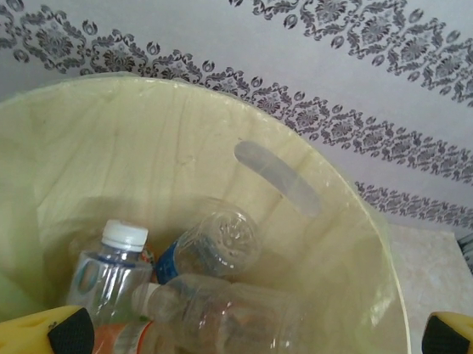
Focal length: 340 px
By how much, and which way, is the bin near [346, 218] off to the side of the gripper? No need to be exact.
67 mm to the right or so.

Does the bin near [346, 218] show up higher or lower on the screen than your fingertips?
The bin near [346, 218] is higher in the picture.

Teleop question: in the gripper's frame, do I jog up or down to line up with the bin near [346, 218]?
Move down.

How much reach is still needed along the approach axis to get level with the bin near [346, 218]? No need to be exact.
154 mm along the approach axis.

